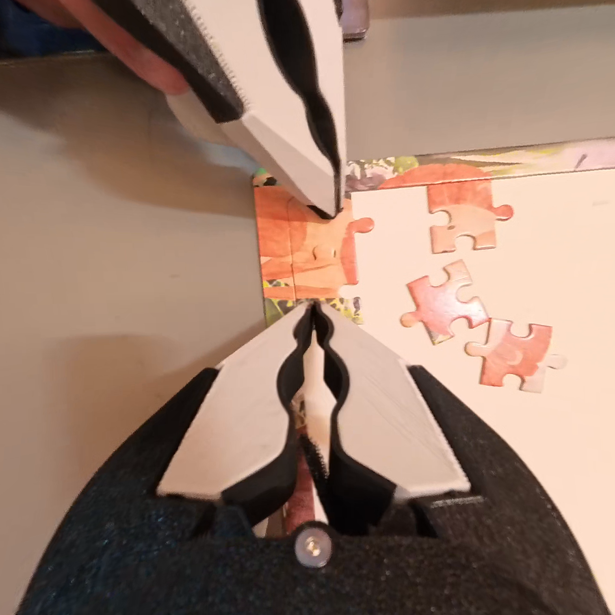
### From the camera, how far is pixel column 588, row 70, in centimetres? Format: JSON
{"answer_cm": 17.1}

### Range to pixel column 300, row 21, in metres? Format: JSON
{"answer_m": 0.117}

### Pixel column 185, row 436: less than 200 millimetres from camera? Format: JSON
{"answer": true}

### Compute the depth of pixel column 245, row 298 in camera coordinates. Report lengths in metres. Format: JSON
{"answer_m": 0.166}

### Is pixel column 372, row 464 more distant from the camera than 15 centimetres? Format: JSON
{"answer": false}

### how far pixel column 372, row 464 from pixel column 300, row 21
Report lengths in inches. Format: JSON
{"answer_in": 5.4}

